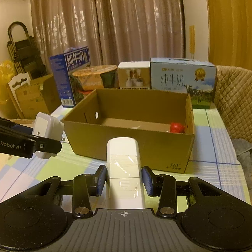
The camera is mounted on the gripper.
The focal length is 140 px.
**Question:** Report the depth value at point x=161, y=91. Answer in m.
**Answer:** Depth: 0.446m.

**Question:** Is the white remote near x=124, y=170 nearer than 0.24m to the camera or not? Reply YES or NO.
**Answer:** YES

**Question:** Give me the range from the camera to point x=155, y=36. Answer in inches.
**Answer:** Roughly 47.8in from the viewpoint.

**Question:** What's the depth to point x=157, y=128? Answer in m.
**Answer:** About 0.497m from the camera.

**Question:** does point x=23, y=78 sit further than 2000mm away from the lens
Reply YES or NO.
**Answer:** NO

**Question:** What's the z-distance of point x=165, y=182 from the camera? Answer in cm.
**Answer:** Roughly 8.2cm.

